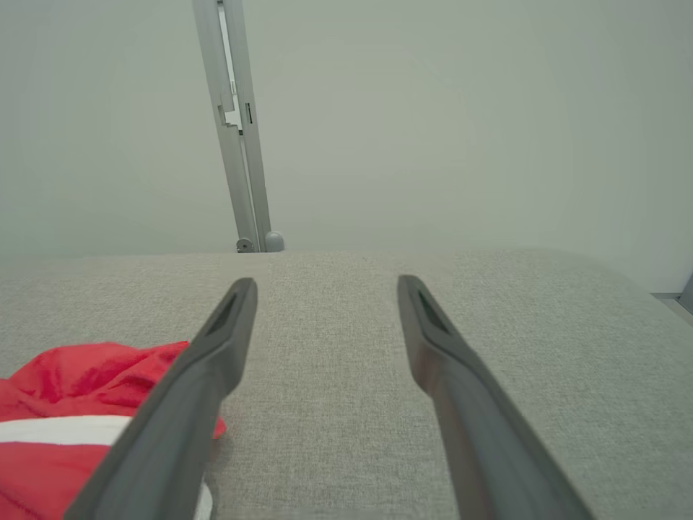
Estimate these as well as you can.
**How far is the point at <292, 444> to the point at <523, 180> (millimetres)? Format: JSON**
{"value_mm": 666}

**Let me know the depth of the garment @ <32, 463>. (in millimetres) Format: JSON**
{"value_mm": 148}

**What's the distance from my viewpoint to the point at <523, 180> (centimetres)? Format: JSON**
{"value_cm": 70.5}

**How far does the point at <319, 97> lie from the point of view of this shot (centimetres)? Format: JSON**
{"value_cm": 62.2}

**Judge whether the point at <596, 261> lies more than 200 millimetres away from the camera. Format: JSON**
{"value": true}

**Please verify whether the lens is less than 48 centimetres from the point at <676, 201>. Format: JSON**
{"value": false}

